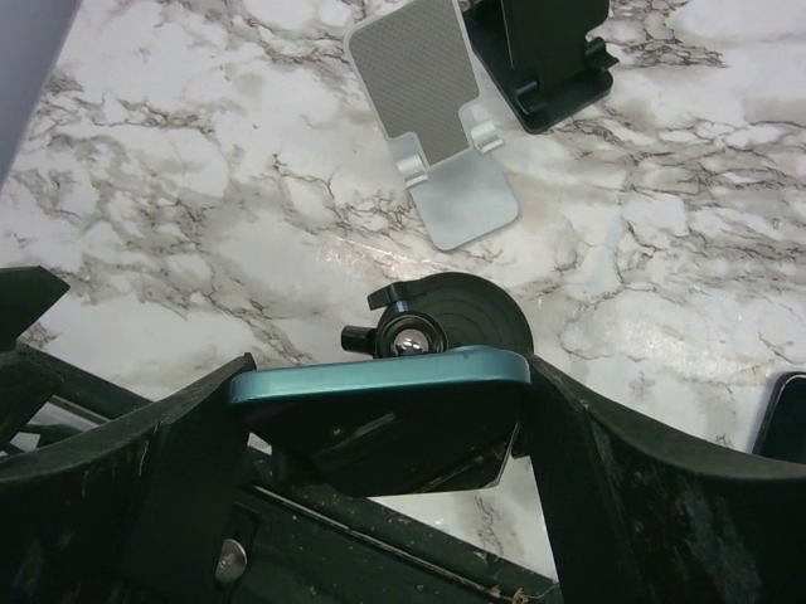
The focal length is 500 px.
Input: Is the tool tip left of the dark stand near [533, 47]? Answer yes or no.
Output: yes
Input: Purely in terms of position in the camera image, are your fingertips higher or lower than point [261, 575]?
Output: higher
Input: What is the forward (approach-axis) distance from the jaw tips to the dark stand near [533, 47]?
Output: 24.3cm
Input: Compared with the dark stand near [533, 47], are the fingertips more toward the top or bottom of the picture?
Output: bottom
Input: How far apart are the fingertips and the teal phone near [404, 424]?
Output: 3.0cm
